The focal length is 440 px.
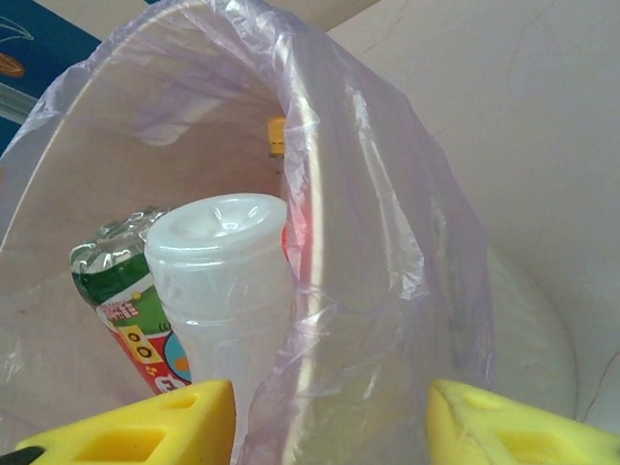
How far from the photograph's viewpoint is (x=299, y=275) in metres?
0.09

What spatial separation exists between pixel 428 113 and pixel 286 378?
16.74 inches

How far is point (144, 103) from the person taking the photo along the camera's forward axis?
9.84 inches

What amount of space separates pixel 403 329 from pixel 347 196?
2.9 cm

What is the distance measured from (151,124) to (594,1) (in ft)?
1.23

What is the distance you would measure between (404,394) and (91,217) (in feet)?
0.83

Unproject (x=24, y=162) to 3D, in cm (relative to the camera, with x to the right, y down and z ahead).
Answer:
(-15.8, -3.9, 25.0)

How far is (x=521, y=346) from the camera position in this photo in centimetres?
32.5

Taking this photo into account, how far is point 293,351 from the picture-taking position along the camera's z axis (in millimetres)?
80

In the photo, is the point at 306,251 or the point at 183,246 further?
the point at 183,246

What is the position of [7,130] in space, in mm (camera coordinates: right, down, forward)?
(-556, -189, 831)

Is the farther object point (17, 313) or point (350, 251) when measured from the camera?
point (17, 313)

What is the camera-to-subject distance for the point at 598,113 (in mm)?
341

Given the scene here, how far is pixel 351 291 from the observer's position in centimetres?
8.5

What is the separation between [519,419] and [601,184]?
1.057 ft

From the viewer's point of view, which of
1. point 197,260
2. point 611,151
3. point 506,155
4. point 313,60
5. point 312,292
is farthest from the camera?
point 506,155

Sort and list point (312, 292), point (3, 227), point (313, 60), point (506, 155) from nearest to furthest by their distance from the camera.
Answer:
point (312, 292)
point (313, 60)
point (3, 227)
point (506, 155)

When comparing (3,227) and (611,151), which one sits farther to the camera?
(611,151)

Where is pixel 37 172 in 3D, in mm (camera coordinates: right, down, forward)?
(-155, -34, 256)

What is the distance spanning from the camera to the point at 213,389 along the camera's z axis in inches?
3.33

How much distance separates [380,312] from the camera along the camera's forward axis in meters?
0.09

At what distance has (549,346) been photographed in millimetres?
314

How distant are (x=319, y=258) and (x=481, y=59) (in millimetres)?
422
